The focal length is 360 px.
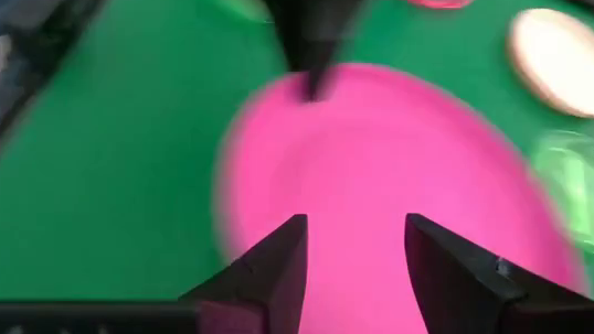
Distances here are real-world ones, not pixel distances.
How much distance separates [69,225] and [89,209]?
0.016m

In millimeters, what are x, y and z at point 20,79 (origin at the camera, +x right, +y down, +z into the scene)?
(-217, -69, 297)

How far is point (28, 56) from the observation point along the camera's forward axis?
293 mm

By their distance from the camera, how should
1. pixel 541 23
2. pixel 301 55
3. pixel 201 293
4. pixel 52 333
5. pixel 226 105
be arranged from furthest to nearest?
pixel 541 23
pixel 226 105
pixel 301 55
pixel 201 293
pixel 52 333

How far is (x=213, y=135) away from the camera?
1.044 ft

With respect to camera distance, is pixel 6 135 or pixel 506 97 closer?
pixel 6 135

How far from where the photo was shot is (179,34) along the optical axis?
35.0 cm

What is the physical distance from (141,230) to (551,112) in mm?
487

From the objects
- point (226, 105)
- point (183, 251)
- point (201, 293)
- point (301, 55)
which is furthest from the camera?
point (226, 105)

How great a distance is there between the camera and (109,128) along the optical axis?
298 millimetres

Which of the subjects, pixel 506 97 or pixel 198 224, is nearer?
pixel 198 224

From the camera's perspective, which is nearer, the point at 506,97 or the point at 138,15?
the point at 138,15

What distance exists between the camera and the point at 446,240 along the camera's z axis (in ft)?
0.275

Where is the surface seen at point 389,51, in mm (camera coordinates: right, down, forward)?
(108, -135, 410)

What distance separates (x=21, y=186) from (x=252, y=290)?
276 mm

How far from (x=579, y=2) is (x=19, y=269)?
2.606 ft

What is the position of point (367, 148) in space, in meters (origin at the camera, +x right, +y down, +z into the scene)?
(0.042, -0.011, 0.214)

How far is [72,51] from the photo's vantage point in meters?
0.315

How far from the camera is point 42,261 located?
0.251 m

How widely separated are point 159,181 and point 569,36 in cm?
58.6

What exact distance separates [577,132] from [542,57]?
11.2 centimetres

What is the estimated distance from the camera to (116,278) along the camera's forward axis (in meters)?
0.257

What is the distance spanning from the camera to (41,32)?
276 millimetres
